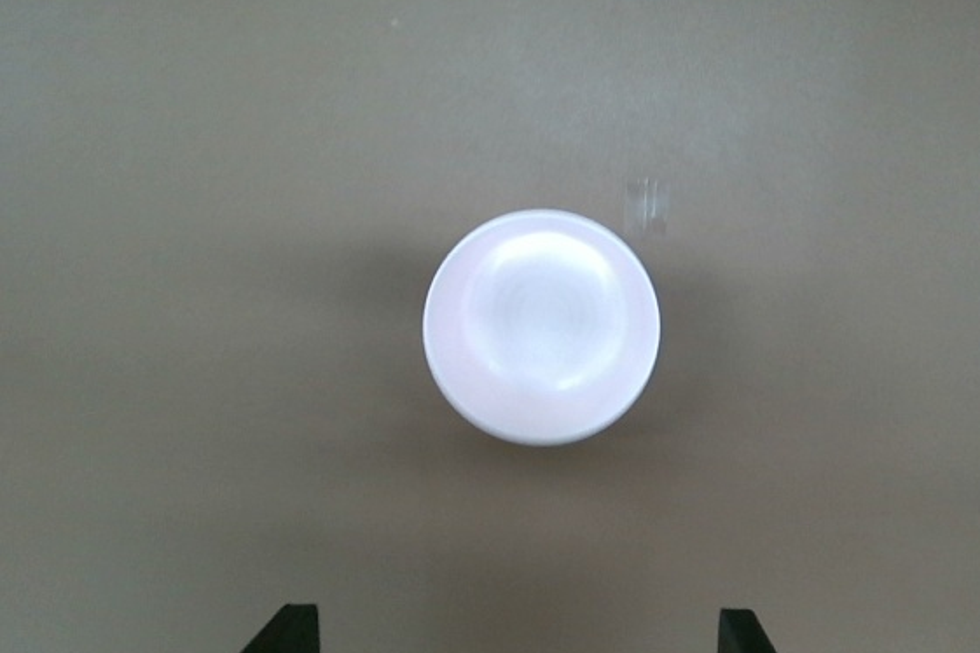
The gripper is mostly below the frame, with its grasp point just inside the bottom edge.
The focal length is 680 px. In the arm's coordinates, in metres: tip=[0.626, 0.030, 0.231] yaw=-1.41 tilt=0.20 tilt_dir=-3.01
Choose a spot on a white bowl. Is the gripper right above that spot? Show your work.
White bowl: pixel (542, 315)
Going straight down, the gripper lands at: (548, 359)
Offset right in the image ≈ -0.003 m
Offset up in the image ≈ 0.026 m
Image right, in the arm's axes = (cos(yaw), sin(yaw)) = (cos(-1.41), sin(-1.41)) = (0.160, -0.987)
Image up, in the arm's axes = (-sin(yaw), cos(yaw)) = (0.987, 0.160)
Move = offset right · image right + offset up · image up = -0.003 · (0.160, -0.987) + 0.026 · (0.987, 0.160) = (0.025, 0.007) m
Goal = tip + move = (0.626, 0.030) + (0.025, 0.007) = (0.651, 0.037) m
Length of the move = √(0.025² + 0.007²) = 0.026 m
Lined up (within 0.02 m)? 0.026 ≥ 0.02, so no
